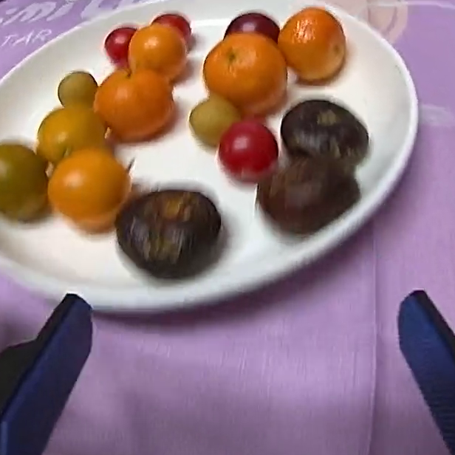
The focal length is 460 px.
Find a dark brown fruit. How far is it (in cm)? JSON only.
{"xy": [170, 230], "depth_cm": 16.9}
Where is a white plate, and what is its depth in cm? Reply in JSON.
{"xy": [46, 257], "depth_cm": 19.5}
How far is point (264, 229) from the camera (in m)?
0.199
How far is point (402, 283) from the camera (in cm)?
17.4
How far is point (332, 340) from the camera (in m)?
0.163
